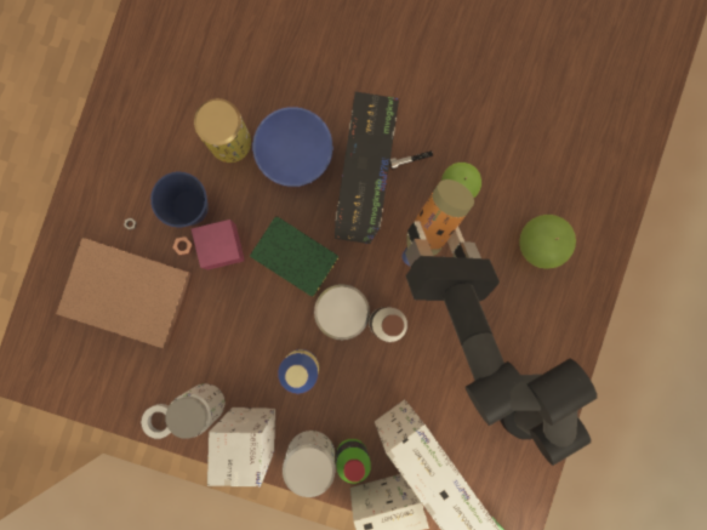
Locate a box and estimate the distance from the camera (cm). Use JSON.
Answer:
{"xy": [386, 509], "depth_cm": 87.4}

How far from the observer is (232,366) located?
1.029m

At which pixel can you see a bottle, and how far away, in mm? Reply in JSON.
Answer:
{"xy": [353, 461], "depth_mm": 923}

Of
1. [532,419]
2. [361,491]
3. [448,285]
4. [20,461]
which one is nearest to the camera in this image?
[448,285]

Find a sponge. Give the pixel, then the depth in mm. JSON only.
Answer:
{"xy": [294, 256], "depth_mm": 1004}

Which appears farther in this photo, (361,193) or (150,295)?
(150,295)

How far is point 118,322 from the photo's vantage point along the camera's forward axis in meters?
1.005

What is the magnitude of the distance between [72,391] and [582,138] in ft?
2.954

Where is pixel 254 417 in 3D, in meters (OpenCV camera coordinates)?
(-0.142, 0.219, 0.938)

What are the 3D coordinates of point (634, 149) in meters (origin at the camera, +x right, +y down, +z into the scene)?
(0.453, -0.185, 1.073)

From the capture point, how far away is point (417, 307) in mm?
1045

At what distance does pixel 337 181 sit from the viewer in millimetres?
1053

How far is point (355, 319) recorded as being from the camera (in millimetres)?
1006

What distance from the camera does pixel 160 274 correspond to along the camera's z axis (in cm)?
101.2

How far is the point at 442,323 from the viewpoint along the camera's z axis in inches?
41.13

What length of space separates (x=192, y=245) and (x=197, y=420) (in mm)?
286

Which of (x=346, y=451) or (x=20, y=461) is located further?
(x=20, y=461)

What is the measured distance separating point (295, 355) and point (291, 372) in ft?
0.138

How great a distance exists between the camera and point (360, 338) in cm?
103.9

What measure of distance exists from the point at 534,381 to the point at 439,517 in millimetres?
219
